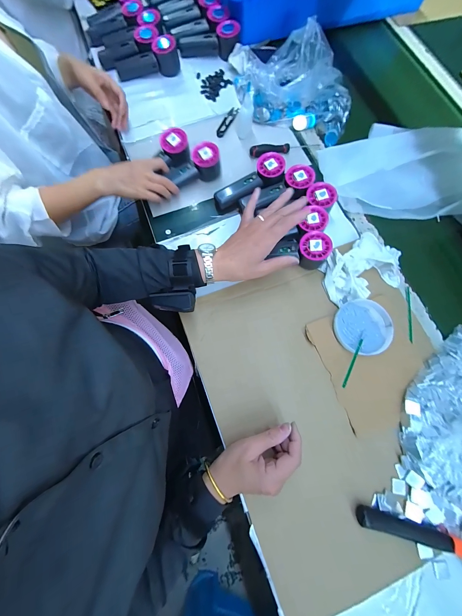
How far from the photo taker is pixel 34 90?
1.401 ft

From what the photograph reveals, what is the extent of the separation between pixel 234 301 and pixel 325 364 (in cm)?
20.2

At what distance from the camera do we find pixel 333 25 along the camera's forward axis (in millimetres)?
680

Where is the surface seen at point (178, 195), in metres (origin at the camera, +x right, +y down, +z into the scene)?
(-0.113, -0.243, 0.516)

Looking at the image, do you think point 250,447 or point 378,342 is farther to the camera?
point 378,342

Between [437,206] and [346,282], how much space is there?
29.9 cm

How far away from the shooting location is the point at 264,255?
0.38 m

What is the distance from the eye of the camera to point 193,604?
85.4 cm

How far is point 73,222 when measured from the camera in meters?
0.61

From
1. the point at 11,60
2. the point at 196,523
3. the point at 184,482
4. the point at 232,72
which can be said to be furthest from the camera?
the point at 232,72

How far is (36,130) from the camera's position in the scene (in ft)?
1.51

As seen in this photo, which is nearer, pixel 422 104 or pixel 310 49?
pixel 310 49

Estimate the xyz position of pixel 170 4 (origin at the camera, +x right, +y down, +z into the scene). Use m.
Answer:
(-0.165, -0.829, 0.647)

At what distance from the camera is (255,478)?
1.048 ft

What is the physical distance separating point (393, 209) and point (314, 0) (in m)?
0.60

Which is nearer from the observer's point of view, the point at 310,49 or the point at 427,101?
the point at 310,49

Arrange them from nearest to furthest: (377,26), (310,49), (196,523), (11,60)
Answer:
1. (196,523)
2. (11,60)
3. (310,49)
4. (377,26)

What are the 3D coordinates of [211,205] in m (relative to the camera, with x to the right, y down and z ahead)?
(-0.043, -0.223, 0.520)

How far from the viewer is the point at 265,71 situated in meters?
0.57

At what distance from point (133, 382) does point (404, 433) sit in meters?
0.43

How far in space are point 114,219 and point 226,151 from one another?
35.2cm

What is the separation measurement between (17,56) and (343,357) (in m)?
0.80

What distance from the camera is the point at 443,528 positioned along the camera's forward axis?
0.36m
